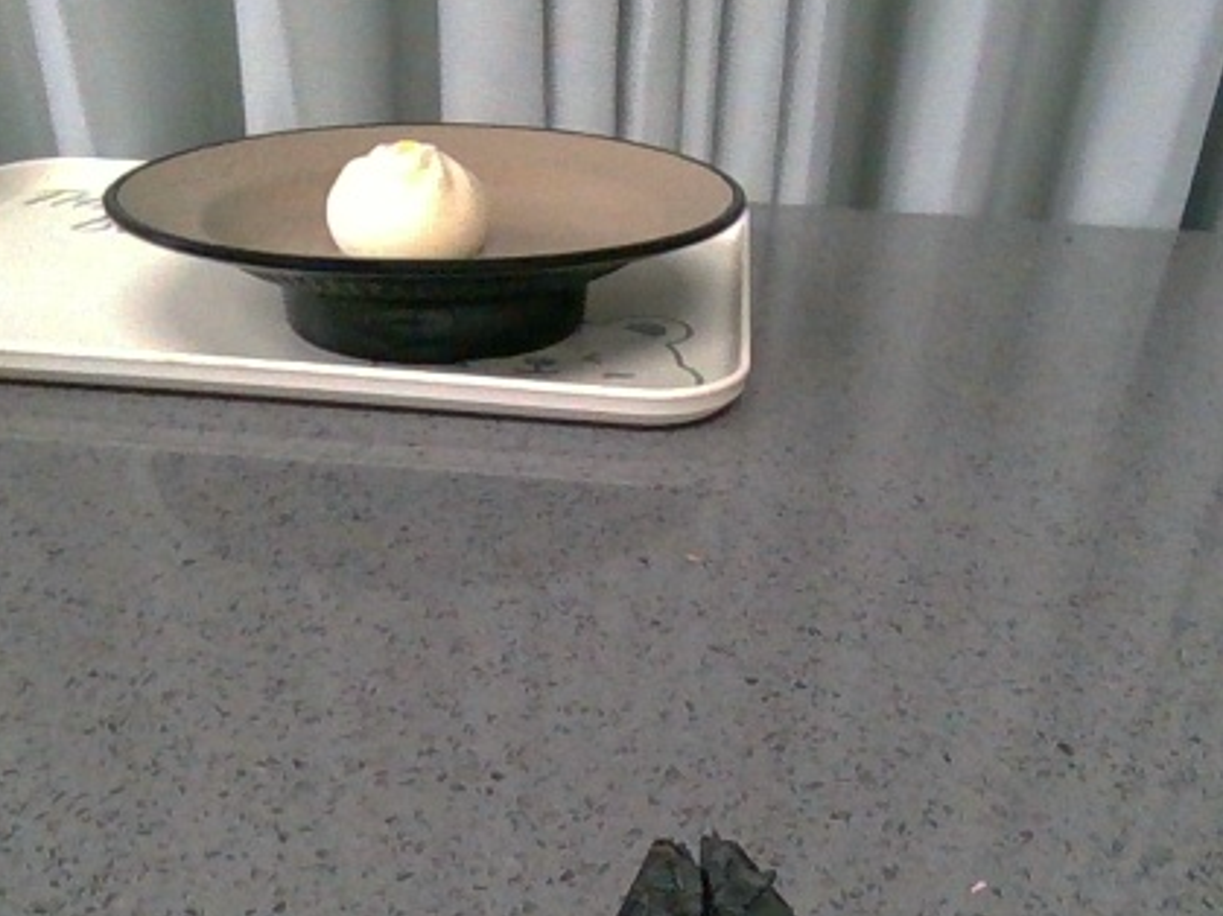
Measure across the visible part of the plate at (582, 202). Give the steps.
Actual size ≈ 16.7 cm
Opposite edges: (156, 243), (693, 243)
Size in pixels = 693 - 156 = 537 px
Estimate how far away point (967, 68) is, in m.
0.590
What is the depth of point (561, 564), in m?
0.300
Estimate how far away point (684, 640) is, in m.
0.271
